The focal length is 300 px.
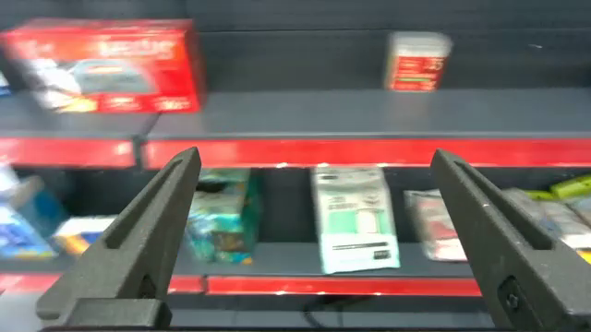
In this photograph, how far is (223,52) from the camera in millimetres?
656

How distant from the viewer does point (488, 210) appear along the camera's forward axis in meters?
0.097

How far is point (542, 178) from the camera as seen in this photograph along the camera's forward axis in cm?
86.0

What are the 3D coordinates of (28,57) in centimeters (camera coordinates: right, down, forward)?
(-37.8, -16.3, 43.4)

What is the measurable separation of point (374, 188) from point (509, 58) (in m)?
0.400

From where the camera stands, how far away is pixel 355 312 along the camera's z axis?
101.9 cm

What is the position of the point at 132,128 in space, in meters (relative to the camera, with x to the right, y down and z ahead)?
(-0.240, -0.064, 0.453)

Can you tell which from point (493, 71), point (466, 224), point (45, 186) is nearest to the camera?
point (466, 224)

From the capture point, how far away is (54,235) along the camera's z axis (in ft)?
2.574

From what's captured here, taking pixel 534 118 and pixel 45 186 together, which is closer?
pixel 534 118

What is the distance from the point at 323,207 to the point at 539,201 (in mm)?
620

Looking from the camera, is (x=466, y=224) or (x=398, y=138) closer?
(x=466, y=224)

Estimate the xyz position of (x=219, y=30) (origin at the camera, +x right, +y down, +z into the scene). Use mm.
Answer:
(-156, -291, 630)

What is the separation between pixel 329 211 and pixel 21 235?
745 mm

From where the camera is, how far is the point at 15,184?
2.317ft

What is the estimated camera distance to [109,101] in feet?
1.577

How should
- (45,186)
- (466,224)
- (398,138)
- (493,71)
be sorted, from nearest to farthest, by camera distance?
(466,224) → (398,138) → (493,71) → (45,186)

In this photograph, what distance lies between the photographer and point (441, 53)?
0.476m

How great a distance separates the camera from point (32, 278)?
30.28 inches

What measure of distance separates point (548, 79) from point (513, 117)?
8.12 inches

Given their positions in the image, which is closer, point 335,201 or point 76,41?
point 76,41

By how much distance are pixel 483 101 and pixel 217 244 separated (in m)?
0.580

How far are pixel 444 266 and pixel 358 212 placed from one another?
0.777 ft
